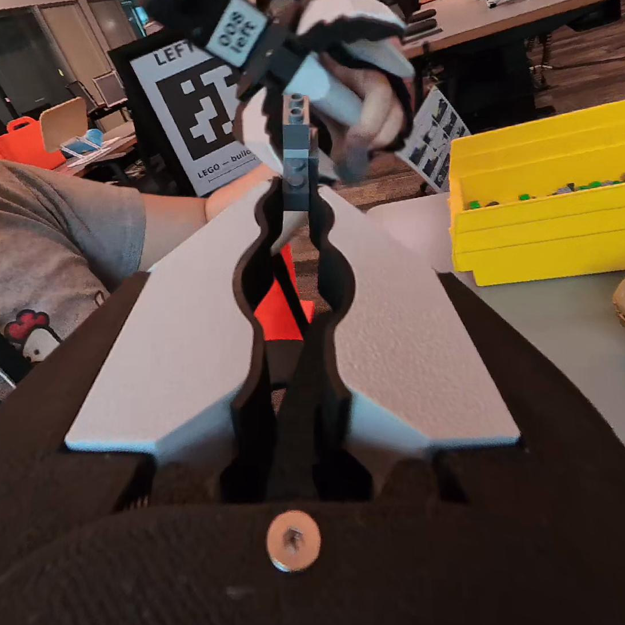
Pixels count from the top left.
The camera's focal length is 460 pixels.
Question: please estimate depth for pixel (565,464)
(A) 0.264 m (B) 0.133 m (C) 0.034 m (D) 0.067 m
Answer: (D) 0.067 m

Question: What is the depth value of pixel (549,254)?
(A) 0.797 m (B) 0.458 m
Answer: (B) 0.458 m

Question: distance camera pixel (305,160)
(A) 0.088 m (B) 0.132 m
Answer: (B) 0.132 m

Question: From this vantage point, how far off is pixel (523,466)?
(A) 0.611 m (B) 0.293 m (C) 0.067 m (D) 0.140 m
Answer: (C) 0.067 m

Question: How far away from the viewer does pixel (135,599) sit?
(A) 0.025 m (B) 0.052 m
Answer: (B) 0.052 m

